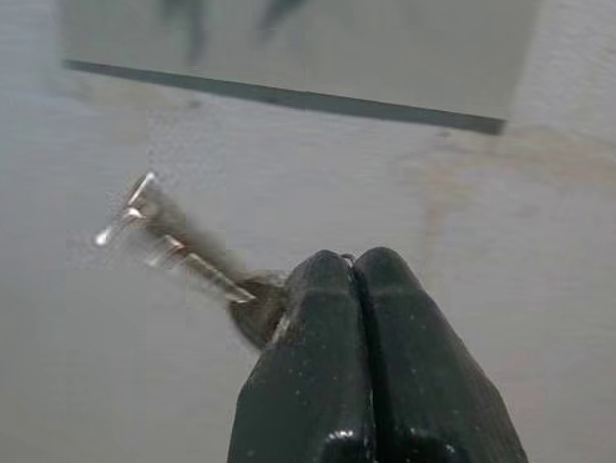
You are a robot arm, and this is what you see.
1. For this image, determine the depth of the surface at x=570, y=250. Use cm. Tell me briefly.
Roughly 36.0 centimeters from the viewpoint.
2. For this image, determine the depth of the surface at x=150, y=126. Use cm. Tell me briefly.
Roughly 36.4 centimeters from the viewpoint.
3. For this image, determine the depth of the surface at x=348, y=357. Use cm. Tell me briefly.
Roughly 6.6 centimeters from the viewpoint.
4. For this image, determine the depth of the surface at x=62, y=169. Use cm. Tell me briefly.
Roughly 39.1 centimeters from the viewpoint.
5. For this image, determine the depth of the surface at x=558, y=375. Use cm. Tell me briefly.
Roughly 40.5 centimeters from the viewpoint.
